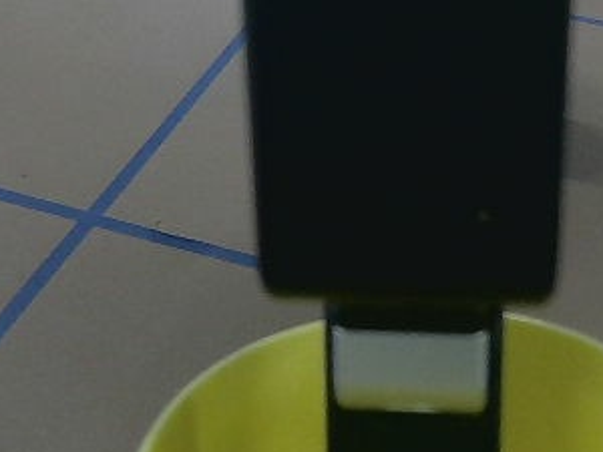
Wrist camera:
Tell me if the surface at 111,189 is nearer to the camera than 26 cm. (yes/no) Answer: no
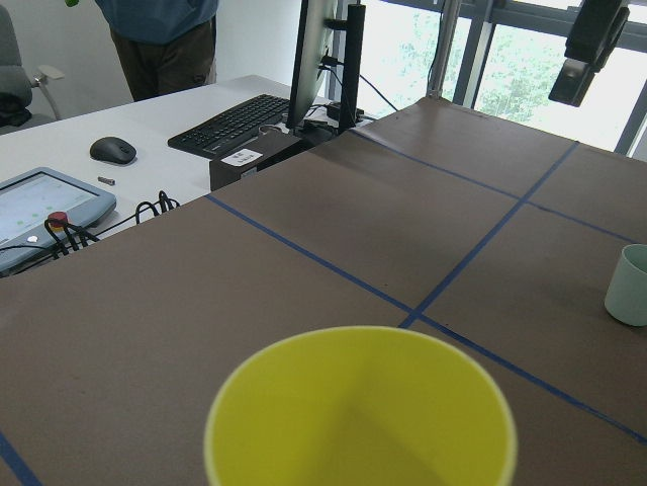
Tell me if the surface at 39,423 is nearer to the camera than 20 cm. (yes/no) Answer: no
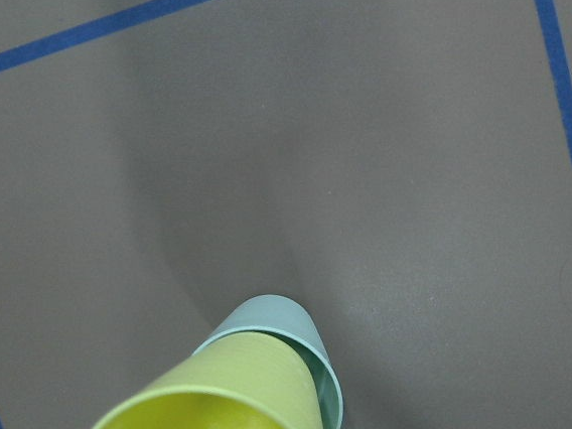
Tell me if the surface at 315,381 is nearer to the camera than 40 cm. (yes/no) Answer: yes
